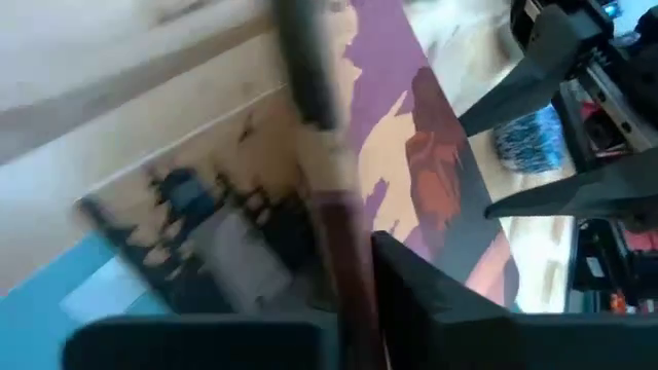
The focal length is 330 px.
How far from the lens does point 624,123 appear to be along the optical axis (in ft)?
0.516

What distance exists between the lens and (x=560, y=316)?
0.036m

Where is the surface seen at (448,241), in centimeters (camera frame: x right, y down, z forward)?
(5.1, 2.3, 14.5)

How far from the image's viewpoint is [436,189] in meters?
0.145

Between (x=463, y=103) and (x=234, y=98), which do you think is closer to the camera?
(x=234, y=98)

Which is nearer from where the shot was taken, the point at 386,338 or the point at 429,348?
the point at 429,348

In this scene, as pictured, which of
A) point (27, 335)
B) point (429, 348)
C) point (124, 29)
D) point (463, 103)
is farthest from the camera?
point (463, 103)

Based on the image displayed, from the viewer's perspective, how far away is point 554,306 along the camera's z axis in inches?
12.80

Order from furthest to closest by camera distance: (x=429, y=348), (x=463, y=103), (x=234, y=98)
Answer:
1. (x=463, y=103)
2. (x=234, y=98)
3. (x=429, y=348)

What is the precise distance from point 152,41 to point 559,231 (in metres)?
0.430

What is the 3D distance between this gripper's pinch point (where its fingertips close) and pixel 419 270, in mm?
36

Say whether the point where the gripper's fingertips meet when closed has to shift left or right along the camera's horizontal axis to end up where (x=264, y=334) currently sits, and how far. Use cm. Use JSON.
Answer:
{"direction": "left", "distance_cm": 1.7}

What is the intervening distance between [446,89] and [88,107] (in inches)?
8.78

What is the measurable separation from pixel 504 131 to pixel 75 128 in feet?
0.998

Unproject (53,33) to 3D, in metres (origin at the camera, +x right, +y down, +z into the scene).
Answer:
(-0.078, -0.044, 0.093)

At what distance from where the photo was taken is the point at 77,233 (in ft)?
0.290

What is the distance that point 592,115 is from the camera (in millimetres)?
175

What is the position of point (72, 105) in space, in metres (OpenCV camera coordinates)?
(-0.073, -0.023, 0.092)

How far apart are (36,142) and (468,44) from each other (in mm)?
303

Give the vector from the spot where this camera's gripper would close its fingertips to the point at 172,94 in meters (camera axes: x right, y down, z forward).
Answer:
(-0.064, -0.051, 0.002)

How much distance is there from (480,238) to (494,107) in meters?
0.070

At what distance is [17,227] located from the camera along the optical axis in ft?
0.265

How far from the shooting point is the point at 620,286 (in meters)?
0.569

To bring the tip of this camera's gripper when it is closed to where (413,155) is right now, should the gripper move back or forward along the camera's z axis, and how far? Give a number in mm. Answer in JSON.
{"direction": "forward", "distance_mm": 31}

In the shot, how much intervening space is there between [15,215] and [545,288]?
385 millimetres

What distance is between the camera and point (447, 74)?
0.826 feet

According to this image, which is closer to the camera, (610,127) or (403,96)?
(403,96)
